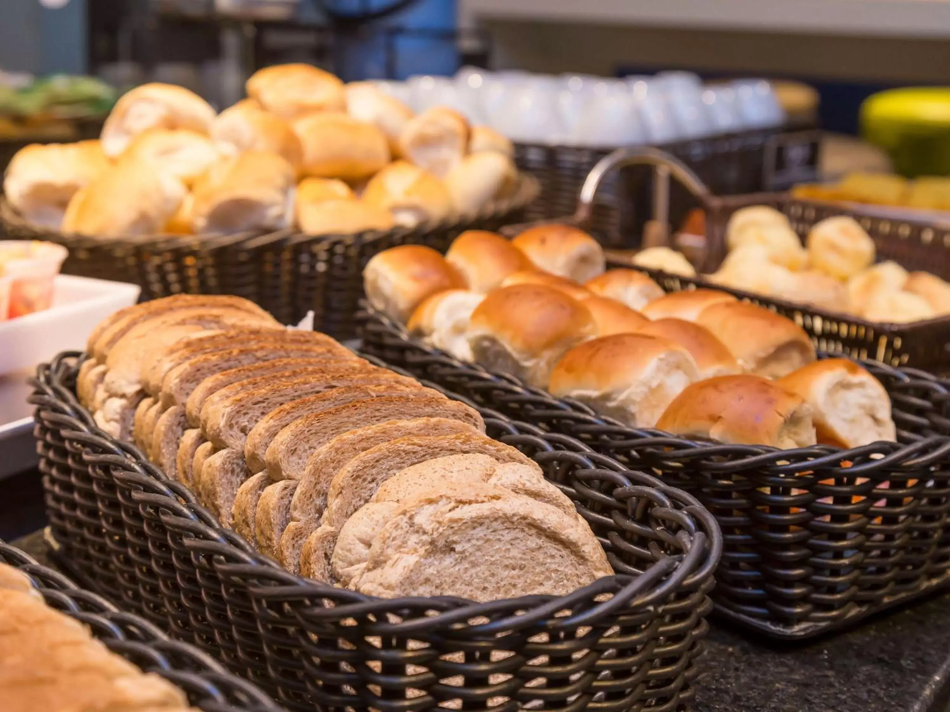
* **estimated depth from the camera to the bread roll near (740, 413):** 84.8 centimeters.
